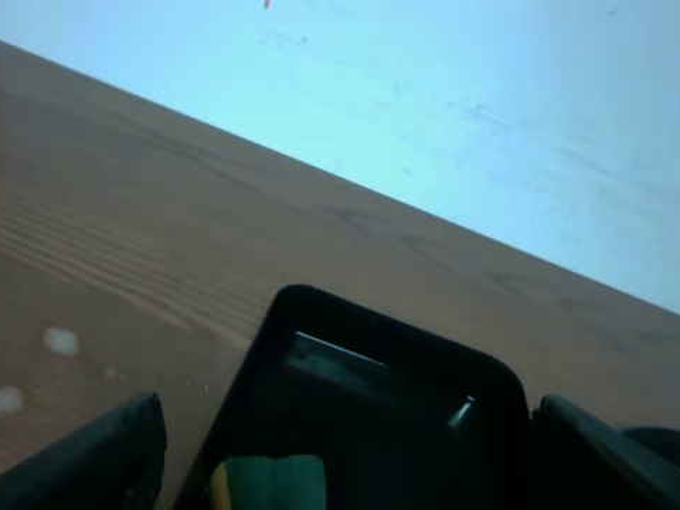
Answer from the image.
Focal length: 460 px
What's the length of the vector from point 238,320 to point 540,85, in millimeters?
roughly 415 millimeters
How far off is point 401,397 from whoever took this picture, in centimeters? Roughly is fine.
roughly 33 centimeters
